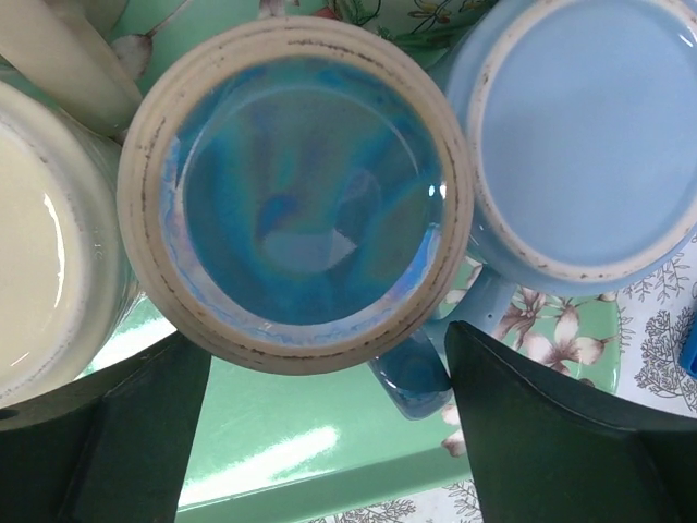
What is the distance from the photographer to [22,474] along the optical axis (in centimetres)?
5.8

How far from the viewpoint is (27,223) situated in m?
0.12

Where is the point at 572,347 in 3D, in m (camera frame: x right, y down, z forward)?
(0.121, 0.046, 0.254)

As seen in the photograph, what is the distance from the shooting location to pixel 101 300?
0.427ft

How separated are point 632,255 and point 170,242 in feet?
0.46

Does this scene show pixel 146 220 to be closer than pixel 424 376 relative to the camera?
Yes

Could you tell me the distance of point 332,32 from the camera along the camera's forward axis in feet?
0.33

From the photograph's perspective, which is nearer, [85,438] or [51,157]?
[85,438]

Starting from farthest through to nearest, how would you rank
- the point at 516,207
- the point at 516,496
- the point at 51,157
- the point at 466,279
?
the point at 466,279
the point at 516,207
the point at 51,157
the point at 516,496

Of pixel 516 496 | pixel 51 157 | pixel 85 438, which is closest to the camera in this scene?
pixel 85 438

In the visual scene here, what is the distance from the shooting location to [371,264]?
4.42 inches

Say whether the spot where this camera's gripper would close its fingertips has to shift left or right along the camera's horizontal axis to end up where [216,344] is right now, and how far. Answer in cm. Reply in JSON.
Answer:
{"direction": "left", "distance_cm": 2.5}

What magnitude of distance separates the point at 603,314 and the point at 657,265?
0.296 ft

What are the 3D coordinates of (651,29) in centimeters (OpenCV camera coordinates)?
(9.1, -6.9, 14.2)

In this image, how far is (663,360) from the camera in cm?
27.1

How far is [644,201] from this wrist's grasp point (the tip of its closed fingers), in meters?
0.11

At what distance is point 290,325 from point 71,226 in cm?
6.7

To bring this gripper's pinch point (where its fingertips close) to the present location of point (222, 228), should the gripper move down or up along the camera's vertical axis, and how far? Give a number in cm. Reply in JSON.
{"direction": "up", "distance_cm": 2.8}

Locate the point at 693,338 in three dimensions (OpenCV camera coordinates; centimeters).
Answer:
(19.0, 4.2, 26.0)

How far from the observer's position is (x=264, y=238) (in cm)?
10.8

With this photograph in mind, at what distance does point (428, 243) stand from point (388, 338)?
0.081 ft

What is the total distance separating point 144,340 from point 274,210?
14.3 centimetres

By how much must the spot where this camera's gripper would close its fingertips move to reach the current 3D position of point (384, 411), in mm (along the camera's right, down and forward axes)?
(24, 57, 93)

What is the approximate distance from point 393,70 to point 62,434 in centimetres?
9.3

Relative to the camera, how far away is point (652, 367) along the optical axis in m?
0.27

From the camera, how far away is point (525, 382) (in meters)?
0.09
